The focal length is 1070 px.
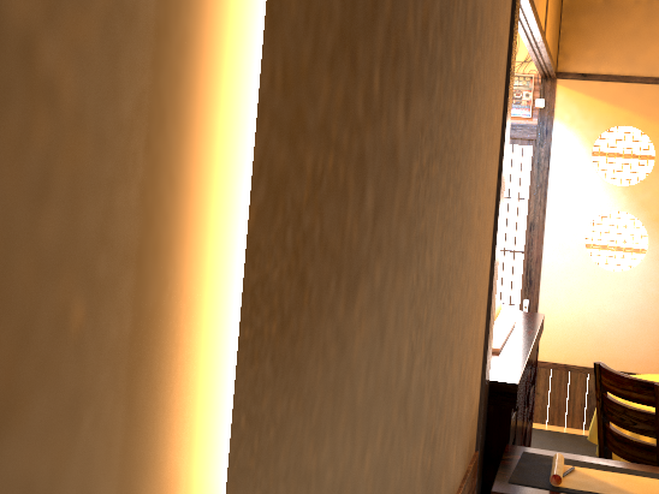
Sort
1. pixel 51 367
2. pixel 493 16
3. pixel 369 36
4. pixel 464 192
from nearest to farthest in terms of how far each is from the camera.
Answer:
1. pixel 51 367
2. pixel 369 36
3. pixel 464 192
4. pixel 493 16

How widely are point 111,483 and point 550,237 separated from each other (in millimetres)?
6919

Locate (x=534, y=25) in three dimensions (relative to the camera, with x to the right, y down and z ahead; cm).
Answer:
(96, -104, 499)

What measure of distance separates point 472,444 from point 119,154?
2.97m

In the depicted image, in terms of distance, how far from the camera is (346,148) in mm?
1445

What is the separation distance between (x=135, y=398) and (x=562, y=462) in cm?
281

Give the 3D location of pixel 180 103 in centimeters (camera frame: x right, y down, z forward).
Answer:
(-14, -14, 101)

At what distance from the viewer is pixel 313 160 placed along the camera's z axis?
128 cm

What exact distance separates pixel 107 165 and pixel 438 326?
1.76 m

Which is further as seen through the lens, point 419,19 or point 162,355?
point 419,19

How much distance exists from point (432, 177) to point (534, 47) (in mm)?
3940

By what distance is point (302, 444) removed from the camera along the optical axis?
1366mm

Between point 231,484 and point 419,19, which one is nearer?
point 231,484

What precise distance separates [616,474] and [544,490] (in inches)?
15.0

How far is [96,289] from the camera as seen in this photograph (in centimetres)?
87

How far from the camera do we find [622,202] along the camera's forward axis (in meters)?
7.50

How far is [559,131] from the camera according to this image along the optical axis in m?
7.57

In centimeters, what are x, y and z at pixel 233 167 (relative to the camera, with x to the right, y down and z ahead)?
(-11, -9, 120)

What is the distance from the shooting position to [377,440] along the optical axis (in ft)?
6.19

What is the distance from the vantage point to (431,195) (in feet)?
7.37

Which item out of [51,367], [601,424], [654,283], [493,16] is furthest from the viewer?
[654,283]

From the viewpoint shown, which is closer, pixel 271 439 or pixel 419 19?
pixel 271 439

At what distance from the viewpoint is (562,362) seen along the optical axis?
7670 mm
